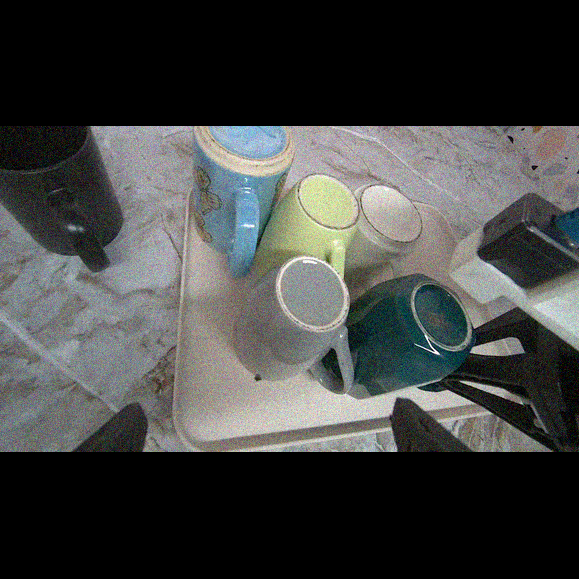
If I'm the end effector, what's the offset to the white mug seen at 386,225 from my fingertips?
111mm to the right, 17mm up, 172mm forward
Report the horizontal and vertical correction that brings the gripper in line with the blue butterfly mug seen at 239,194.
25mm to the left, 51mm up
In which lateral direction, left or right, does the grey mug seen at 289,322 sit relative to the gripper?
right
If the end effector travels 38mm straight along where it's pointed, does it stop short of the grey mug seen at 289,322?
yes
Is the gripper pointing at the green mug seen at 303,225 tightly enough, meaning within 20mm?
no
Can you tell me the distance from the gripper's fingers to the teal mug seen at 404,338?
115mm
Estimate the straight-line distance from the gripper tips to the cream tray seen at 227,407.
135mm
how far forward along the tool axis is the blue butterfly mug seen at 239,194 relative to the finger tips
135mm
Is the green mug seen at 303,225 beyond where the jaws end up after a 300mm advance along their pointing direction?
no
